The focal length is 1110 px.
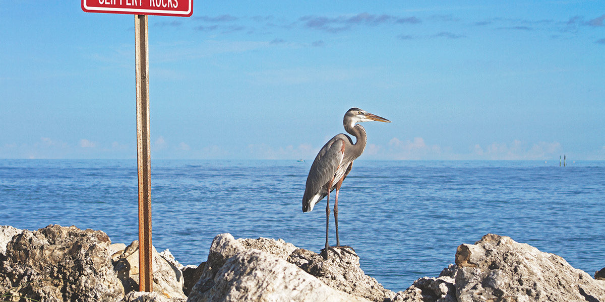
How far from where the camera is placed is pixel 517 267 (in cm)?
766

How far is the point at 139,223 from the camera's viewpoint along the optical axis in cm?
916

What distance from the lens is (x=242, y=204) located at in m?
43.2

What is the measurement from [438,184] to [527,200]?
57.9 feet

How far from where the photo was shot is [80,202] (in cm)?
4434

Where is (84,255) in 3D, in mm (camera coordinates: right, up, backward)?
(-1795, -867, -9148)

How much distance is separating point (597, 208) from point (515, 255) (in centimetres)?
4275

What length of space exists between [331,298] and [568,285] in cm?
205

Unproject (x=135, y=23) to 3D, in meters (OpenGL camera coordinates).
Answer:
(-1.38, 1.05, -9.12)

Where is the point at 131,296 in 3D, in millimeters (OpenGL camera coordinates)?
(-1286, -1096, -8359)

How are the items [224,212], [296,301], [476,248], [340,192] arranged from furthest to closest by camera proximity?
[340,192] → [224,212] → [476,248] → [296,301]

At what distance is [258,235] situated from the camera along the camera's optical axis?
26594mm

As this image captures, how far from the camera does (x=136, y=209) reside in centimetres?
3994

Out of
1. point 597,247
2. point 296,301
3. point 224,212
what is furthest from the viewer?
point 224,212

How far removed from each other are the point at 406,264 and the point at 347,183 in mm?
49383

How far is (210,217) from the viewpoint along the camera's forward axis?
115 feet

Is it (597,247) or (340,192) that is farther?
(340,192)

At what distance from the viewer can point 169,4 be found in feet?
30.2

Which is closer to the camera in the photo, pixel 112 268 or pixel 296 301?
pixel 296 301

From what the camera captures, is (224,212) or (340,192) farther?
(340,192)

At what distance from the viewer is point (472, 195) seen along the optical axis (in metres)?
59.6

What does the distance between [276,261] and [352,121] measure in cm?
517

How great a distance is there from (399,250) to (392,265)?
11.4 feet
